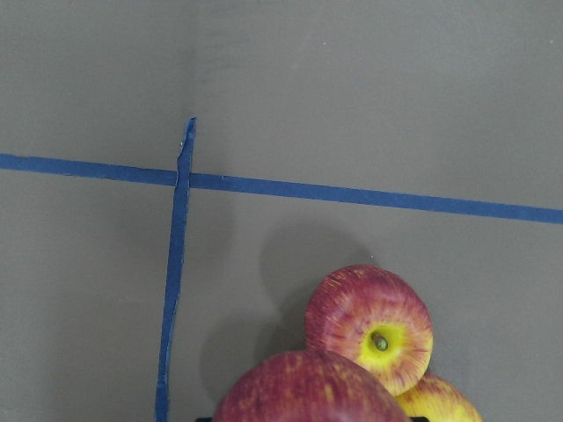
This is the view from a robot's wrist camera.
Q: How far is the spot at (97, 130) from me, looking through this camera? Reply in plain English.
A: Around 260 millimetres.
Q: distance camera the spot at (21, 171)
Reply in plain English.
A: Somewhere near 259 millimetres.
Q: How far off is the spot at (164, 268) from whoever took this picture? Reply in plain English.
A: Depth: 266 millimetres.
